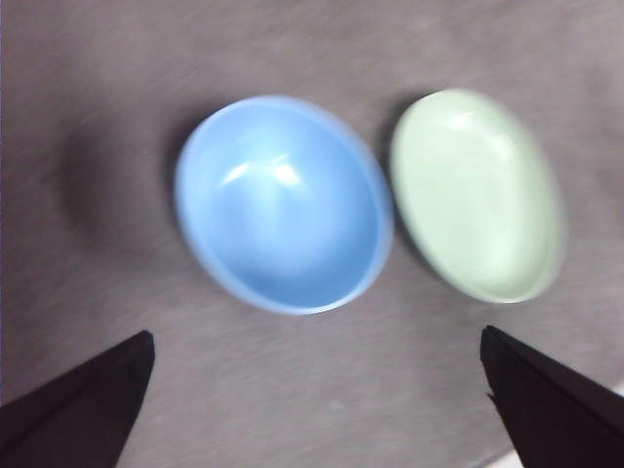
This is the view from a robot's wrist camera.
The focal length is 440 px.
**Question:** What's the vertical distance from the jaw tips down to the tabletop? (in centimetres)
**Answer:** 17.3

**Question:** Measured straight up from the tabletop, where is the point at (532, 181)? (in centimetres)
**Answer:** 1.8

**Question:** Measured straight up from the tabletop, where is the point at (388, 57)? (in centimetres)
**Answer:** 0.0

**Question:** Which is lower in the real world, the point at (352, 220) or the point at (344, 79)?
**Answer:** point at (344, 79)

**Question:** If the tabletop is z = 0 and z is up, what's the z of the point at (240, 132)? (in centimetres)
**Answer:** 3.3

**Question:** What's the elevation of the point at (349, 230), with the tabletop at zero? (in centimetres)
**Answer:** 2.7

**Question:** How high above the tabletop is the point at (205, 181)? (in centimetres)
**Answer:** 2.2

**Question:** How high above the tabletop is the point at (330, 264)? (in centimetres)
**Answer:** 2.3

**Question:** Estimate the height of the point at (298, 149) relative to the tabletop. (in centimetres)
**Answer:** 2.4

